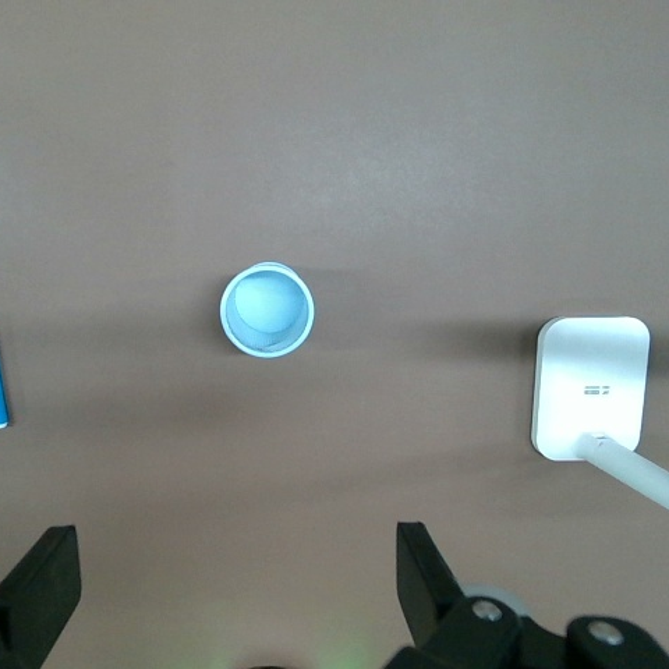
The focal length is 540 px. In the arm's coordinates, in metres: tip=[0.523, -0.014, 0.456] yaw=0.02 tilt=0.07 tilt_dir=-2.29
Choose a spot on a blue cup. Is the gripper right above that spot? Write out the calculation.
Blue cup: pixel (265, 303)
Going straight down, the gripper lands at: (277, 324)
Offset right in the image ≈ -0.014 m
Offset up in the image ≈ 0.024 m
Image right, in the arm's axes = (cos(yaw), sin(yaw)) = (cos(0.02), sin(0.02)) = (1.000, 0.020)
Image up, in the arm's axes = (-sin(yaw), cos(yaw)) = (-0.020, 1.000)
Move = offset right × image right + offset up × image up = -0.014 × (1.000, 0.020) + 0.024 × (-0.020, 1.000) = (-0.014, 0.024) m
New position = tip + move = (0.523, -0.014) + (-0.014, 0.024) = (0.509, 0.010) m
Length of the move = √((-0.014)² + 0.024²) = 0.028 m
Lined up (within 0.02 m)? 0.028 ≥ 0.02, so no
